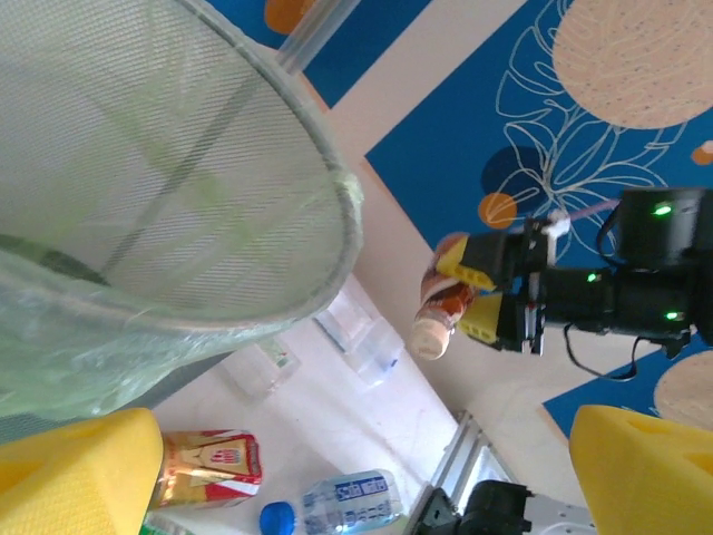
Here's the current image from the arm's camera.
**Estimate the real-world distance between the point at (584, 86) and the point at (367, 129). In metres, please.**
0.355

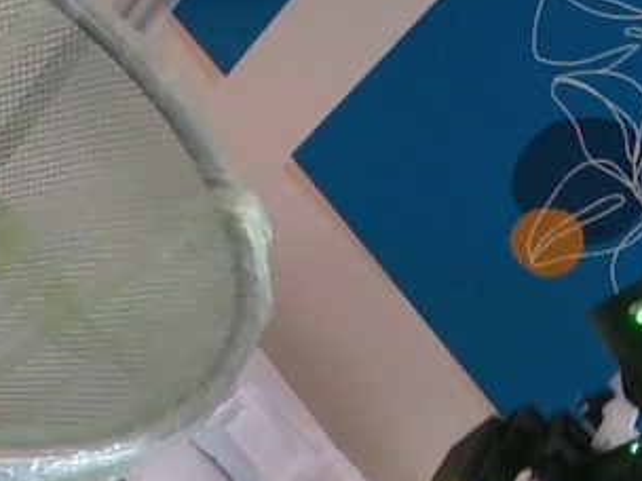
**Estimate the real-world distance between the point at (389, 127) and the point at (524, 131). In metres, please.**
0.123

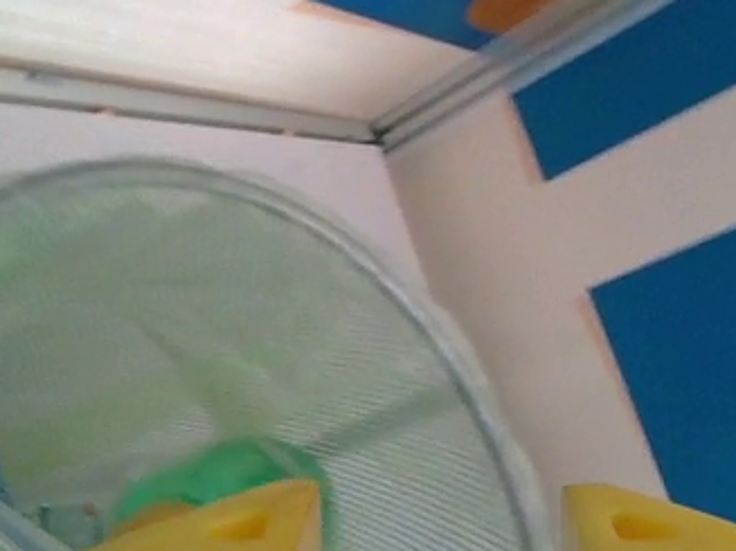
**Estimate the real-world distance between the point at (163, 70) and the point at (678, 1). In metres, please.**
0.448

